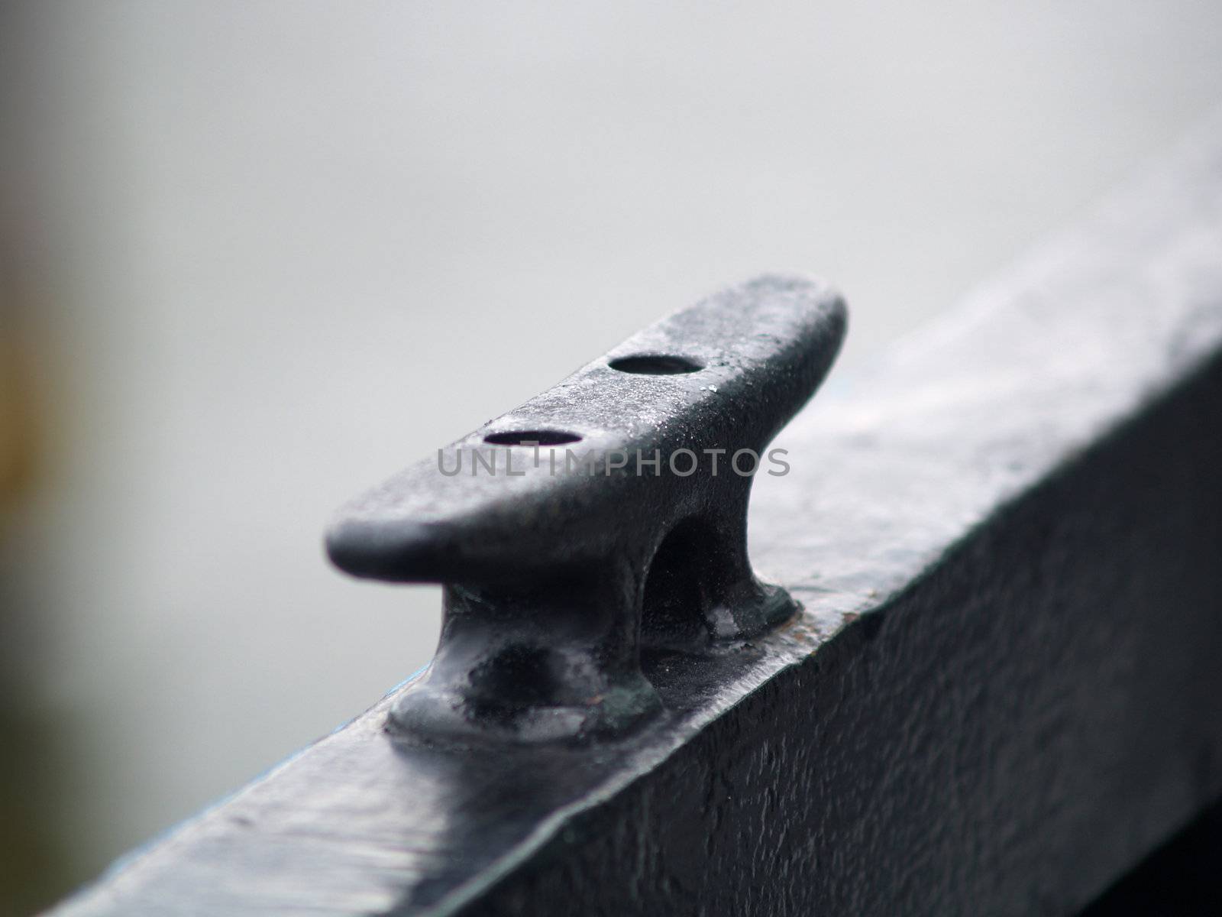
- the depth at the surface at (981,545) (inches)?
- 20.8 in
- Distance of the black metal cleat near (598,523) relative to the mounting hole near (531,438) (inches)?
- 0.9 in
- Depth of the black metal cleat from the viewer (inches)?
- 16.2 in
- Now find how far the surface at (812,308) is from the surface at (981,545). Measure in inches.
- 2.9 in
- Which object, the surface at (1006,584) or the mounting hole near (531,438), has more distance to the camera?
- the surface at (1006,584)
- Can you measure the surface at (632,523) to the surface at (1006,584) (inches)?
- 5.7 in
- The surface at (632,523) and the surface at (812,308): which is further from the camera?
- the surface at (812,308)
